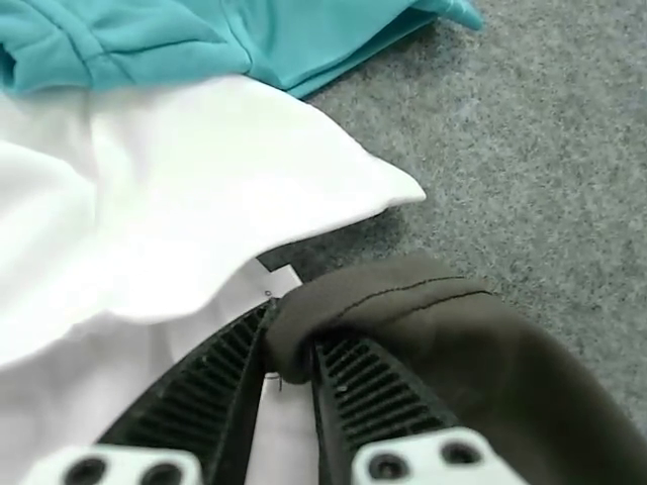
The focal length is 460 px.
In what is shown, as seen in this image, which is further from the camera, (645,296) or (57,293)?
(645,296)

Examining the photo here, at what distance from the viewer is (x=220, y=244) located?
0.393ft

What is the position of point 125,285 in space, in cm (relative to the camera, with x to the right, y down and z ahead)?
(-4.5, 1.2, 11.2)

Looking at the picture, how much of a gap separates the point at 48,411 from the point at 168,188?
0.205 feet

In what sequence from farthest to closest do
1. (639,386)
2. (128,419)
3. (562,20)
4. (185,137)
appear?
(562,20) > (639,386) > (185,137) > (128,419)

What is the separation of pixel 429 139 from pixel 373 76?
3.1 cm

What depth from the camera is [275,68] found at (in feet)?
0.51

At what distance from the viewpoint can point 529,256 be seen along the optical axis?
0.16 metres

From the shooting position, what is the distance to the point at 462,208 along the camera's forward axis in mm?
162

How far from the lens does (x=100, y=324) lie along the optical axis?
110 mm

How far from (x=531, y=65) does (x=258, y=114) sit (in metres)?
0.11

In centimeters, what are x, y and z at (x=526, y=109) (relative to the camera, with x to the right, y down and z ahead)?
(7.9, -4.8, 17.1)

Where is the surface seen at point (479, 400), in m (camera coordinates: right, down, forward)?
(0.050, 0.049, 0.139)

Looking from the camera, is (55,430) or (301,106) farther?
(301,106)

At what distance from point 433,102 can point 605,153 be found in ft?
0.22

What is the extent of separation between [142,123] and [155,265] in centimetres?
4.6

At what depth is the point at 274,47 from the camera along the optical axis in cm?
15.7

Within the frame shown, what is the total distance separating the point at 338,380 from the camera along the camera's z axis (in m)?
0.10

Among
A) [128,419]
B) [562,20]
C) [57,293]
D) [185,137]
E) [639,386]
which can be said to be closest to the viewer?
[128,419]

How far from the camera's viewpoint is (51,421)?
10.8 cm

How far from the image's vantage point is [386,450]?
0.07 m

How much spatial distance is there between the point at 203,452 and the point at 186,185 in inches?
2.91

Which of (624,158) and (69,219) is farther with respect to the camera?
(624,158)
